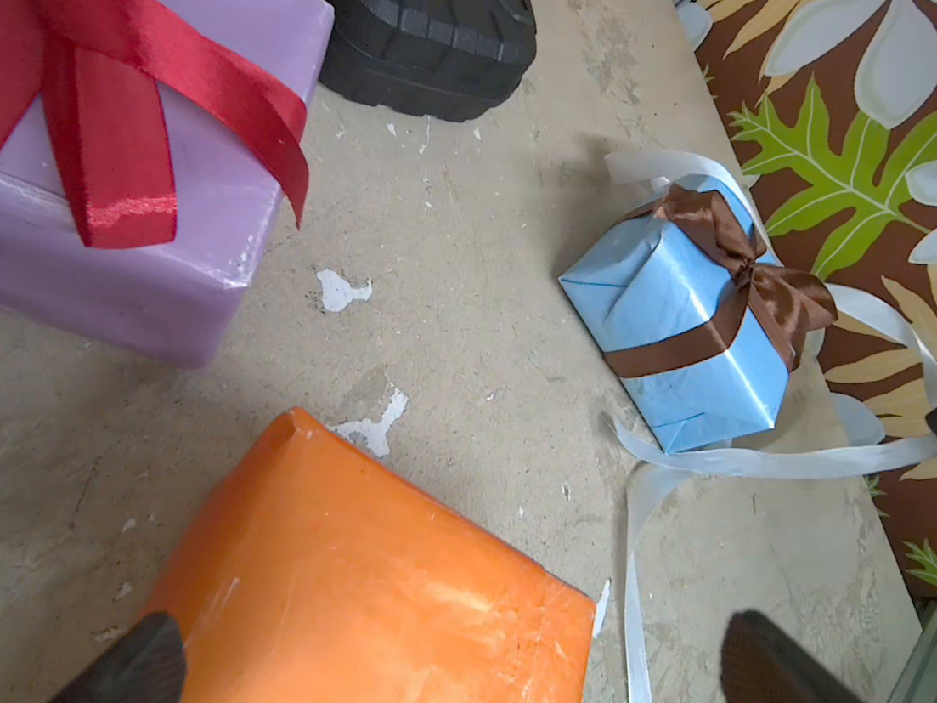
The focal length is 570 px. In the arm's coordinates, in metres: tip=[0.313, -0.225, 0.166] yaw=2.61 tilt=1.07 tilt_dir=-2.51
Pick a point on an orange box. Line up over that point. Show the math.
Orange box: at (389, 649)
Where the gripper would land: (295, 643)
Offset right in the image ≈ 0.028 m
Offset up in the image ≈ -0.001 m
Image right, in the arm's axes = (cos(yaw), sin(yaw)) = (cos(2.61), sin(2.61)) = (-0.862, 0.507)
Image up, in the arm's axes = (-sin(yaw), cos(yaw)) = (-0.507, -0.862)
Move = offset right × image right + offset up × image up = 0.028 × (-0.862, 0.507) + (-0.001) × (-0.507, -0.862) = (-0.024, 0.015) m
Target = tip + move = (0.313, -0.225) + (-0.024, 0.015) = (0.289, -0.210) m
Length of the move = √((-0.024)² + 0.015²) = 0.028 m
Already lined up (within 0.02 m)? 0.028 ≥ 0.02, so no
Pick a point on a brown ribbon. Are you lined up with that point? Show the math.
Brown ribbon: at (785, 295)
Where the gripper would land: (295, 643)
Offset right in the image ≈ 0.296 m
Offset up in the image ≈ 0.185 m
Image right, in the arm's axes = (cos(yaw), sin(yaw)) = (cos(2.61), sin(2.61)) = (-0.862, 0.507)
Image up, in the arm's axes = (-sin(yaw), cos(yaw)) = (-0.507, -0.862)
Move = offset right × image right + offset up × image up = 0.296 × (-0.862, 0.507) + 0.185 × (-0.507, -0.862) = (-0.349, -0.009) m
Target = tip + move = (0.313, -0.225) + (-0.349, -0.009) = (-0.036, -0.234) m
Length of the move = √((-0.349)² + (-0.009)²) = 0.349 m
Lined up (within 0.02 m)? 0.349 ≥ 0.02, so no
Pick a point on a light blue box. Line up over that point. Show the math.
Light blue box: at (644, 288)
Where the gripper would land: (295, 643)
Offset right in the image ≈ 0.194 m
Offset up in the image ≈ 0.171 m
Image right, in the arm's axes = (cos(yaw), sin(yaw)) = (cos(2.61), sin(2.61)) = (-0.862, 0.507)
Image up, in the arm's axes = (-sin(yaw), cos(yaw)) = (-0.507, -0.862)
Move = offset right × image right + offset up × image up = 0.194 × (-0.862, 0.507) + 0.171 × (-0.507, -0.862) = (-0.254, -0.049) m
Target = tip + move = (0.313, -0.225) + (-0.254, -0.049) = (0.059, -0.274) m
Length of the move = √((-0.254)² + (-0.049)²) = 0.259 m
Already lined up (within 0.02 m)? 0.259 ≥ 0.02, so no
